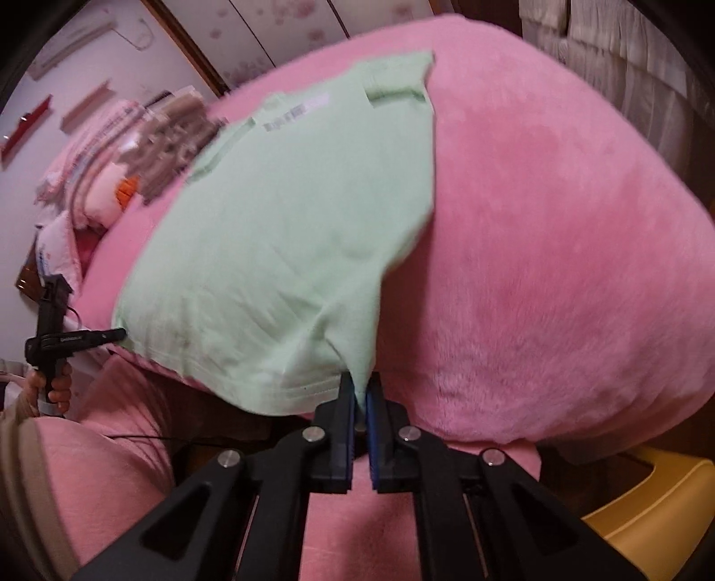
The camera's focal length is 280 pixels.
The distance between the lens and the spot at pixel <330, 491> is 6.3 cm.
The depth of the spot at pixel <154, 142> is 41.7 cm.
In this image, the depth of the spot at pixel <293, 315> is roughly 17.1 cm.
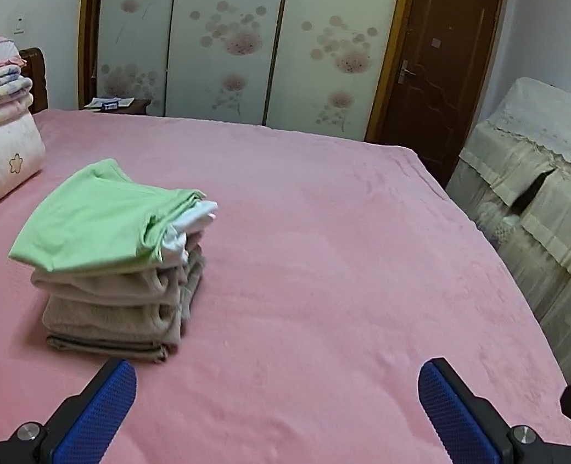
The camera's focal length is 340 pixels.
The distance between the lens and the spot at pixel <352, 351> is 52.1 cm.
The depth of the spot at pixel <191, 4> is 170.9 cm.
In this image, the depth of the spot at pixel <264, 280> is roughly 63.7 cm.
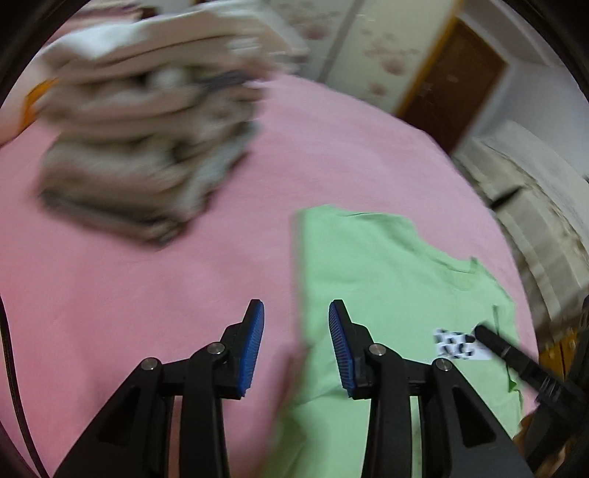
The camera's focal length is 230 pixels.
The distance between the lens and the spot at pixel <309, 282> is 17.0 cm.
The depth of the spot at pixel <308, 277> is 17.3 cm.
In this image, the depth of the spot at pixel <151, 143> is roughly 12.7 cm.
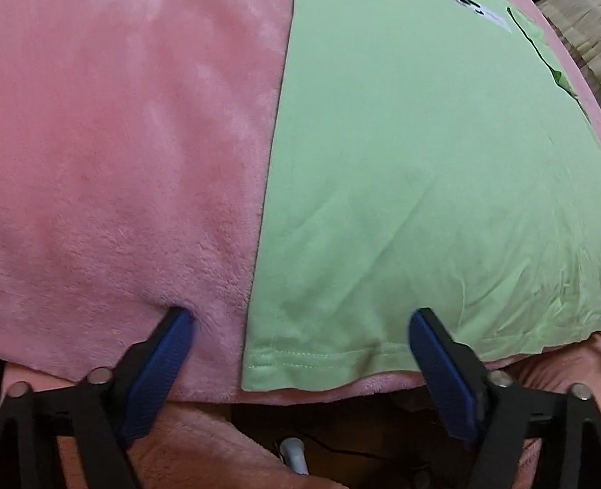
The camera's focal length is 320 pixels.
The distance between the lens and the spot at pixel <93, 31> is 11.1 cm.
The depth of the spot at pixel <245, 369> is 10.9 cm.
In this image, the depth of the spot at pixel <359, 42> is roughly 15.3 cm.
